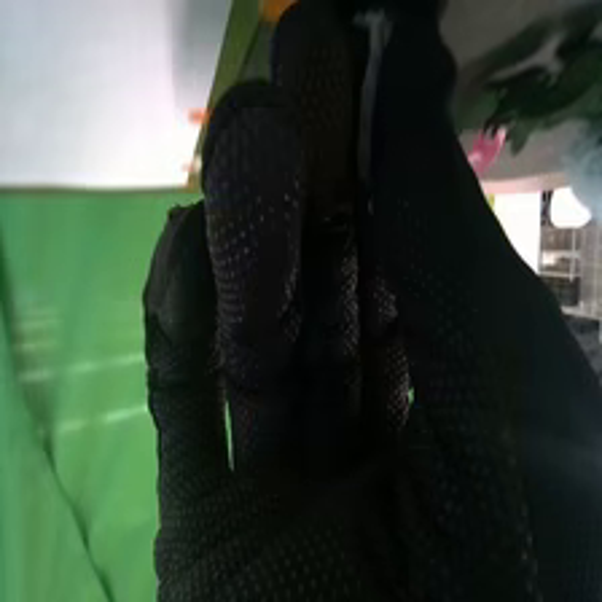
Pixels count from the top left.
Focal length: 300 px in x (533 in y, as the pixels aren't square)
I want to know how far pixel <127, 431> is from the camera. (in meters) 1.12 m
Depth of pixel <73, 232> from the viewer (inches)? 40 in
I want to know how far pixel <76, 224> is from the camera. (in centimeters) 102 cm
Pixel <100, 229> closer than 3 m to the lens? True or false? true
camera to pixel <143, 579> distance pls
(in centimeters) 119 cm
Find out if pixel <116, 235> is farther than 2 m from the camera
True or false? false
